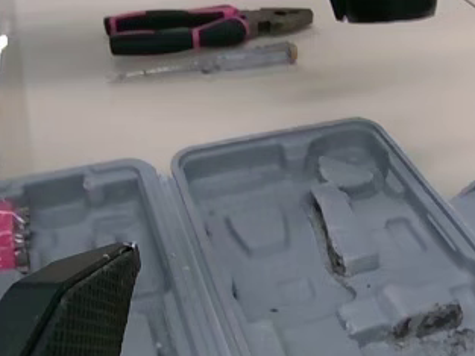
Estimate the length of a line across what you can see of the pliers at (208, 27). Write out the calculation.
Real size: about 14.7 cm
Edge pixels: (109, 35), (312, 20)
Apparent size = sqrt((312 - 109)^2 + (35 - 20)^2) = 204 px
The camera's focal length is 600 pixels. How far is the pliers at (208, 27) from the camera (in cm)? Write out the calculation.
Depth = focal length * real size / apparent size = 600 * 14.7 / 204 = 43.2 cm
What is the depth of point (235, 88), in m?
0.40
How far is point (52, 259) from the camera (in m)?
0.27
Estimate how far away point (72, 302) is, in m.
0.07
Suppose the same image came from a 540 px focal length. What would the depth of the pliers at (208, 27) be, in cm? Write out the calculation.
Depth = focal length * real size / apparent size = 540 * 14.7 / 204 = 38.9 cm
